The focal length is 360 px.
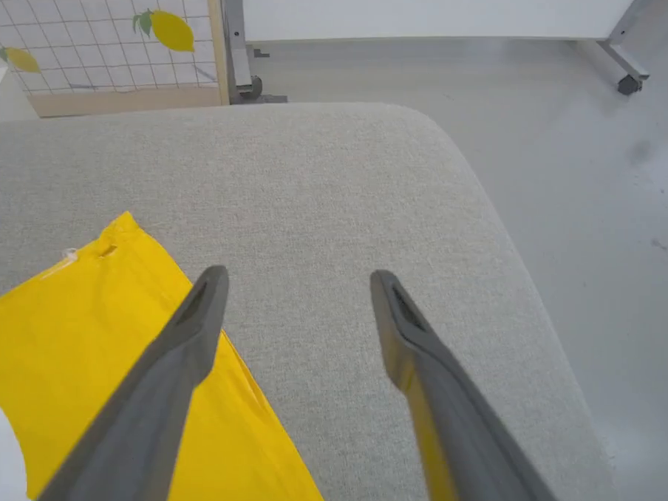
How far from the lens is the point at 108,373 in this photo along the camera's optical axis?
227 millimetres

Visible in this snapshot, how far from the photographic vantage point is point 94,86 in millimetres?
784

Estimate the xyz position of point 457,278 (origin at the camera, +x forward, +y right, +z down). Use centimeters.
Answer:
(32.8, 10.4, 2.4)

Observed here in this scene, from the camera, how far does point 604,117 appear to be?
1110mm

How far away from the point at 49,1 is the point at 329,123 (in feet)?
2.226

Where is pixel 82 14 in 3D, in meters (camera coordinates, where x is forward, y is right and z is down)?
(0.653, -0.505, -0.480)

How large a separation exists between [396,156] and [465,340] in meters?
0.199

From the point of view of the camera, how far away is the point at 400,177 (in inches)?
14.94

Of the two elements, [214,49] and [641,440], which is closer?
[641,440]

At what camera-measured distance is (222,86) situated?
0.867m

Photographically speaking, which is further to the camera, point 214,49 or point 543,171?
point 543,171

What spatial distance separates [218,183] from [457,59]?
111.9cm

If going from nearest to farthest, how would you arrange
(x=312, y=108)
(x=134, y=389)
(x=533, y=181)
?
(x=134, y=389) → (x=312, y=108) → (x=533, y=181)

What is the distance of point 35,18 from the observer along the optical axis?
2.075ft

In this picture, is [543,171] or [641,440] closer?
[641,440]

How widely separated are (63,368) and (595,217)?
1.052m

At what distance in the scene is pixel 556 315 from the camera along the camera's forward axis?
76.5 cm

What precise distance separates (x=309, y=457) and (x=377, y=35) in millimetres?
1098

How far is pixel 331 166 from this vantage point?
1.210 feet

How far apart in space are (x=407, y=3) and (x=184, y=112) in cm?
84.7

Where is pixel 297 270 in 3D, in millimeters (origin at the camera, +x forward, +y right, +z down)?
(297, -30, 17)

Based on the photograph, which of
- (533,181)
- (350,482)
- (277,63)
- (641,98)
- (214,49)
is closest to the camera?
(350,482)

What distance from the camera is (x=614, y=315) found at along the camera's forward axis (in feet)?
2.570
